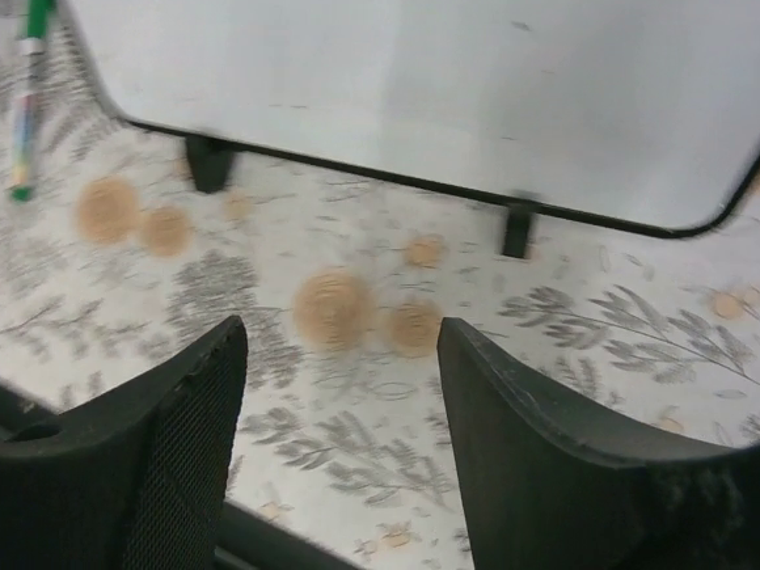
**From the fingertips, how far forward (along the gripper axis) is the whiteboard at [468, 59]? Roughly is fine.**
4 in

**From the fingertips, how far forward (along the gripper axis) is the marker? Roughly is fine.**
9 in

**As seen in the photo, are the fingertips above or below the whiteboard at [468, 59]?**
below

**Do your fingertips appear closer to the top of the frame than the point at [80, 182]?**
no

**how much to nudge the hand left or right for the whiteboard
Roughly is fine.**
2 in to the right

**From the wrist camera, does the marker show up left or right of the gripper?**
left

